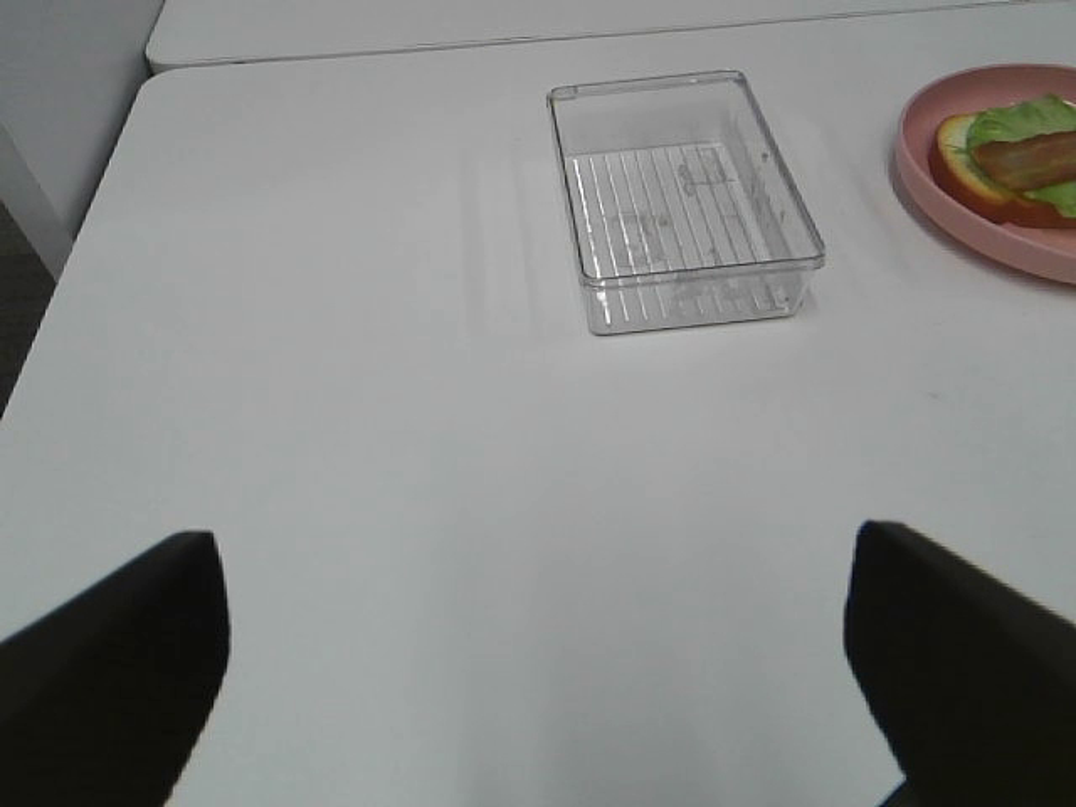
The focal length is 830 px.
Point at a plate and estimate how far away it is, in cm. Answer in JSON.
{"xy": [1044, 253], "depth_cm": 47.5}
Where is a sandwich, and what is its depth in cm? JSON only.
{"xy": [1002, 160], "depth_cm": 51.2}
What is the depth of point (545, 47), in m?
0.684
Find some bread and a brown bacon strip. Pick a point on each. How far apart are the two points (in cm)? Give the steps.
Bread: at (954, 168), depth: about 52.7 cm
Brown bacon strip: at (1039, 160), depth: about 50.4 cm
Gap across the image: about 4.0 cm
Depth gap = 52.7 - 50.4 = 2.3 cm
Distance = sqrt(gap across the image^2 + depth gap^2) = sqrt(4.0^2 + 2.3^2) = 4.6 cm
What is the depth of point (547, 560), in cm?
38.9
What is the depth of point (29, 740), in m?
0.076
